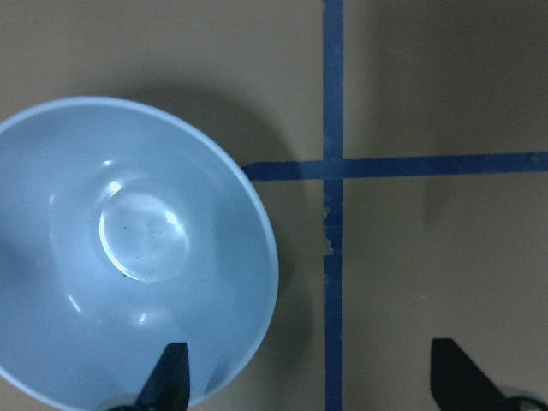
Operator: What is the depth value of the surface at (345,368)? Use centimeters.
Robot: Looks like 22.4 centimeters.
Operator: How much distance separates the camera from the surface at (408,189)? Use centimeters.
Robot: Its depth is about 20.1 centimeters.
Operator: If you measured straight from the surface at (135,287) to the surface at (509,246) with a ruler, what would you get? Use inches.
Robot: The distance is about 7.8 inches.
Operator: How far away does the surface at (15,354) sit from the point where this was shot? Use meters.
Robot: Approximately 0.178 meters.
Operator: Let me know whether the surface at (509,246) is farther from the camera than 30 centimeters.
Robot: Nope
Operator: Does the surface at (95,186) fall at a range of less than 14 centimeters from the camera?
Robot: Nope
